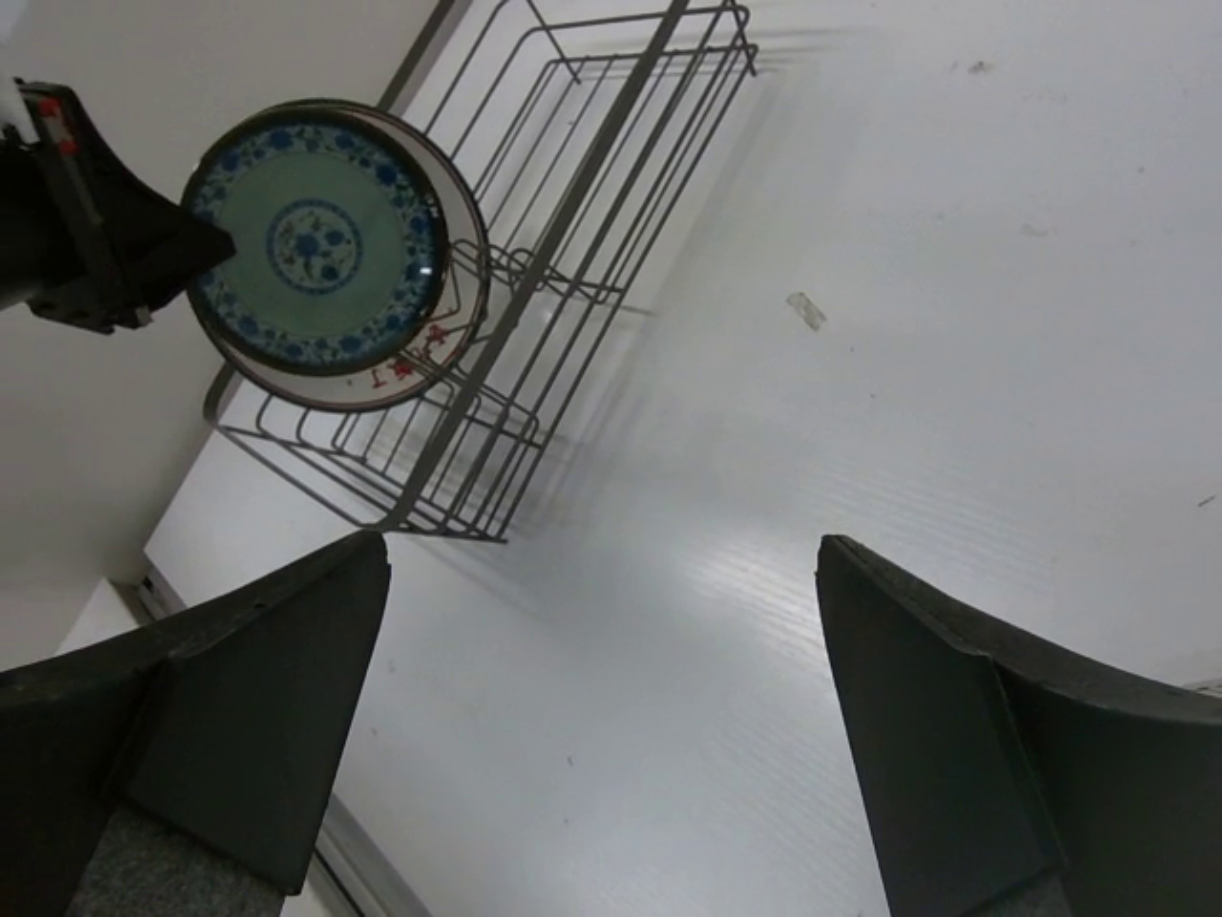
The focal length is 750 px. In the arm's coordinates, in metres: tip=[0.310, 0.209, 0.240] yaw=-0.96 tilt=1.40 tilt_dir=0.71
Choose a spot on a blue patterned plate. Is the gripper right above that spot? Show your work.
Blue patterned plate: at (329, 211)
Where the gripper would land: (896, 714)
Offset right in the picture ≈ -0.226 m
Offset up in the picture ≈ 0.268 m
Picture right, in the arm's axes = (cos(yaw), sin(yaw)) = (cos(-0.96), sin(-0.96)) = (0.574, -0.819)
Picture up, in the arm's axes = (-sin(yaw), cos(yaw)) = (0.819, 0.574)
Move = offset right × picture right + offset up × picture up = -0.226 × (0.574, -0.819) + 0.268 × (0.819, 0.574) = (0.090, 0.339) m
New position = tip + move = (0.310, 0.209) + (0.090, 0.339) = (0.400, 0.548) m
Distance to move = √(0.090² + 0.339²) = 0.351 m
Lined up (within 0.02 m)? 0.351 ≥ 0.02, so no
